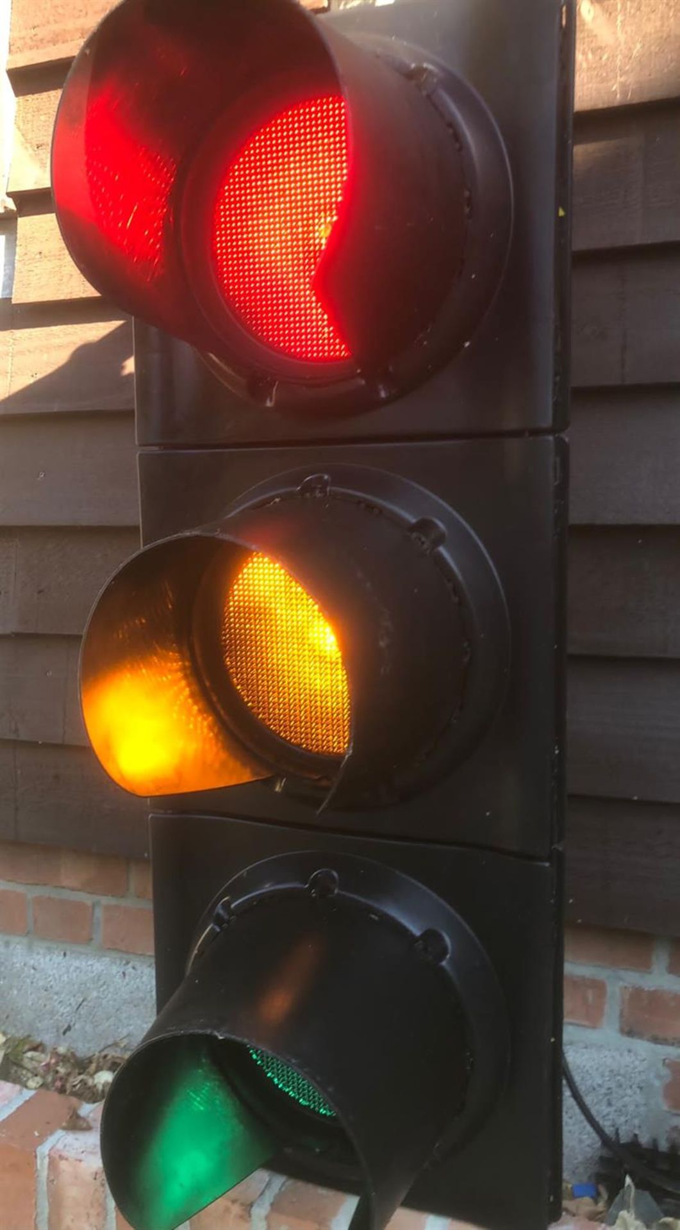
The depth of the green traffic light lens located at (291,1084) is 100cm.
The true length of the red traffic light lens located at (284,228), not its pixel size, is 18cm.
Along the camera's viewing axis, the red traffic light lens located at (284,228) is 90cm out.
